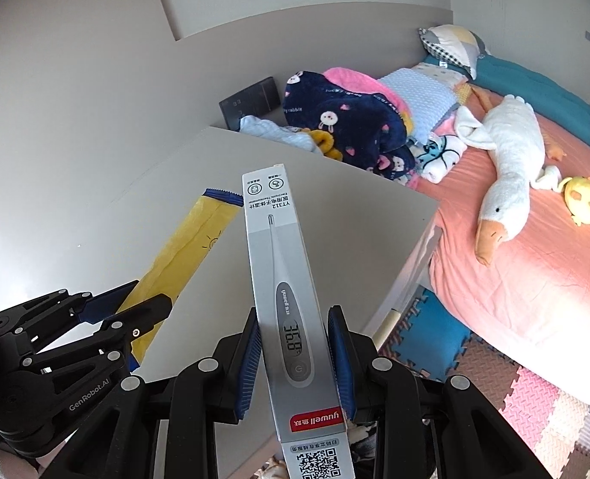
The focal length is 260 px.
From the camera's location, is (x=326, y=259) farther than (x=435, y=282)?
No

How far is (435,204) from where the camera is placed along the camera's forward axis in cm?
28.6

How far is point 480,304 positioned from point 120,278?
91.8 cm

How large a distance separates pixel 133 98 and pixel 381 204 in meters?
0.475

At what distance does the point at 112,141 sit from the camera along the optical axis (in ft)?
1.266

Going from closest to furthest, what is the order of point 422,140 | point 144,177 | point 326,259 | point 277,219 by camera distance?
point 277,219 → point 326,259 → point 144,177 → point 422,140

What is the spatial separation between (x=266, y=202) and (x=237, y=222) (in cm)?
19.3

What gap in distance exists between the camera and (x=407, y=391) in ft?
0.199

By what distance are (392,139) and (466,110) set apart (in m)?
0.543

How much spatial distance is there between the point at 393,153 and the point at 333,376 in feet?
1.774

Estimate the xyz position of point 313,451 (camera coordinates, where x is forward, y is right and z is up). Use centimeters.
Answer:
(7.9, 0.7, -8.4)

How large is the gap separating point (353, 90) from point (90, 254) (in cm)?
64.1

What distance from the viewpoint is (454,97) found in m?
0.772

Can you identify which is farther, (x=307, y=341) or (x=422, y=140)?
(x=422, y=140)

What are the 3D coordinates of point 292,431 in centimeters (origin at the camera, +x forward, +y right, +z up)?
(8.3, -0.1, -7.6)

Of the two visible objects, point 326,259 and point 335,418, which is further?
point 326,259

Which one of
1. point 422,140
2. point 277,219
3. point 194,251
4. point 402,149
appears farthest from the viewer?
point 422,140

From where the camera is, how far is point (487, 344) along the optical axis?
76.1cm

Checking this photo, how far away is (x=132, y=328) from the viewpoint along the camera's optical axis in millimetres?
125

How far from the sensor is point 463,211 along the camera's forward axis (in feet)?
1.975

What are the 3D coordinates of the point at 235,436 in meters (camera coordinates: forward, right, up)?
(0.173, -0.051, -0.166)

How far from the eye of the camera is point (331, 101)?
525 millimetres

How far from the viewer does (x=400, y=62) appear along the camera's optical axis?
41.39 inches
